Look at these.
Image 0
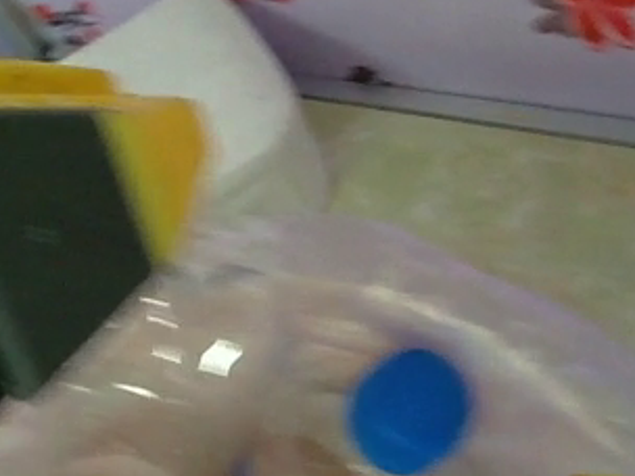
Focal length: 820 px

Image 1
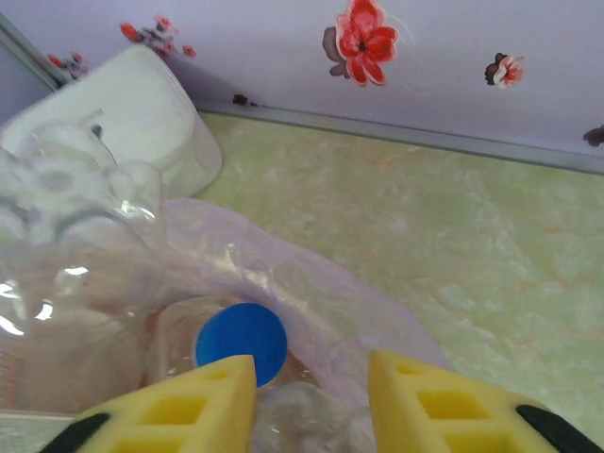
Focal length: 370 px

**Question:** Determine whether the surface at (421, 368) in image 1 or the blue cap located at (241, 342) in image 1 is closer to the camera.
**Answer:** The surface at (421, 368) in image 1

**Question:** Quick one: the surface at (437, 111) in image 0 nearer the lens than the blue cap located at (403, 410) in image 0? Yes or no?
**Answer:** No

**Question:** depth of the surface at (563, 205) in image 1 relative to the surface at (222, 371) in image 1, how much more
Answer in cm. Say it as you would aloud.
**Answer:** Thirty-four centimetres

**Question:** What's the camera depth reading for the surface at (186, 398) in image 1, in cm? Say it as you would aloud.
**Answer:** Seven centimetres

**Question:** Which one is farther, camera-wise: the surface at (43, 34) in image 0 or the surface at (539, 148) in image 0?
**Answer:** The surface at (43, 34) in image 0

